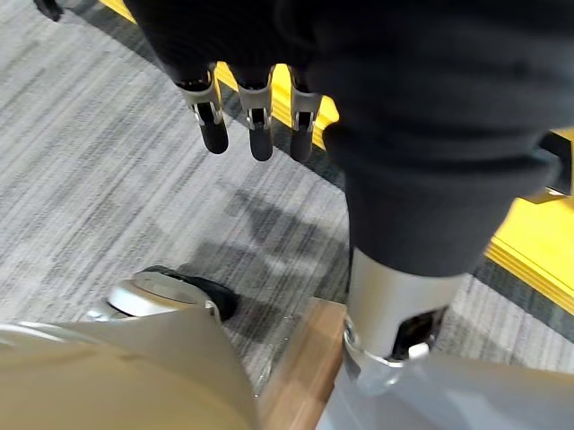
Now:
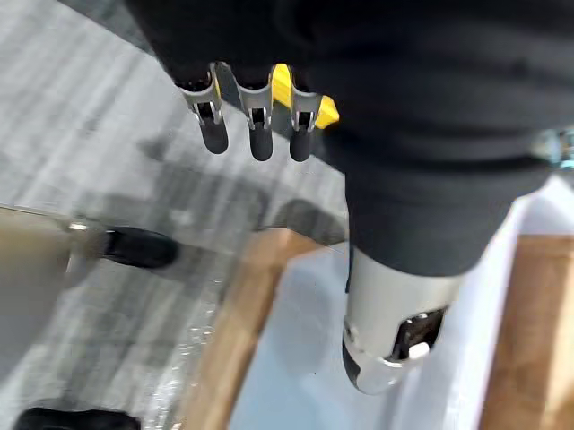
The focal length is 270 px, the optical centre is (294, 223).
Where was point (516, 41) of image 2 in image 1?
on the gripper
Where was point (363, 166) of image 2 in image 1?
on the gripper
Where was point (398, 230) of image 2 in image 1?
on the gripper
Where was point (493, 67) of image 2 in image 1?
on the gripper
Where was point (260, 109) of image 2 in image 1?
on the gripper
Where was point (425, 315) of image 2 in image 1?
on the gripper
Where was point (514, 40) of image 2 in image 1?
on the gripper
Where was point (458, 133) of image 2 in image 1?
on the gripper
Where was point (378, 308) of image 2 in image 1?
on the gripper
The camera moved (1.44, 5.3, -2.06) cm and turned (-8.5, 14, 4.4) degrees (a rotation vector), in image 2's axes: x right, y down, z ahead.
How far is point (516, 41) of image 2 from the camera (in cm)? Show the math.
Match in image 1: it moves with the camera, so can't triangulate
Depth ≈ 4.6 cm
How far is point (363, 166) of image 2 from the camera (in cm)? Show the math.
Match in image 1: it moves with the camera, so can't triangulate
Depth ≈ 6.4 cm
